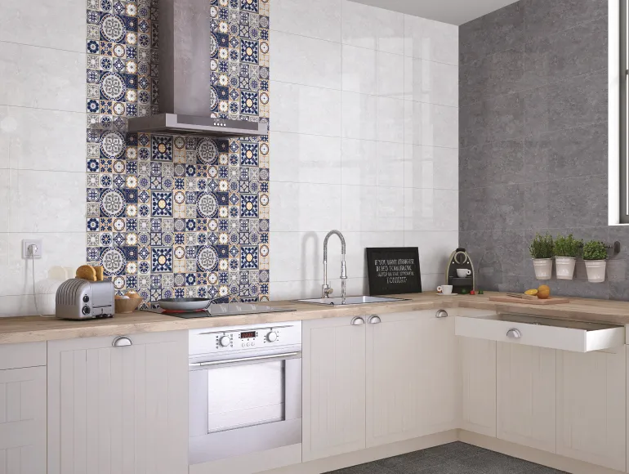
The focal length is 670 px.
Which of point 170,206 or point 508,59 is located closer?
point 170,206

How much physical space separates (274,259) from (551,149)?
1835mm

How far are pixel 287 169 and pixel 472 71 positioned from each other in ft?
5.37

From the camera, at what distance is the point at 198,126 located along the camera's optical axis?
328 cm

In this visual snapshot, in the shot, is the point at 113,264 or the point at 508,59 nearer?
the point at 113,264

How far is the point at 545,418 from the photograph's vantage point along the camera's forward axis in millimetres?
3500

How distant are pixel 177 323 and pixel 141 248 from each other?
0.67 m

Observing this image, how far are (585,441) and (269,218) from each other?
204 centimetres

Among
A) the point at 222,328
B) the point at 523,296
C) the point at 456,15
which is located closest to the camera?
the point at 222,328

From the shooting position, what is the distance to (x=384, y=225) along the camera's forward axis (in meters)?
4.43

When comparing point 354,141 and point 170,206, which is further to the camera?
point 354,141

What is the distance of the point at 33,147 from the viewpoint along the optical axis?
320cm

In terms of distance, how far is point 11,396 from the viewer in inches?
102

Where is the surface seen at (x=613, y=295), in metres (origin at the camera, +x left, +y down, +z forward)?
(-1.69, 0.33, 3.77)

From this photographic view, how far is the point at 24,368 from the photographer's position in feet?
8.59

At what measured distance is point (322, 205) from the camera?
414 cm

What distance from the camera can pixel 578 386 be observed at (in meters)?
3.31

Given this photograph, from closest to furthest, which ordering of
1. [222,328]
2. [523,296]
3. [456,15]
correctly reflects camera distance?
[222,328] → [523,296] → [456,15]

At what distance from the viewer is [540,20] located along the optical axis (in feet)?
13.8

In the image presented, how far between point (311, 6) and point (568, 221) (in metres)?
2.03

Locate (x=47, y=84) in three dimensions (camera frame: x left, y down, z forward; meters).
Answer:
(1.29, -0.74, 3.23)

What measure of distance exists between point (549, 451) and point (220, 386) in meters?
1.75

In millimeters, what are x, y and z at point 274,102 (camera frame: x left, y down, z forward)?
(239, -794, 3951)
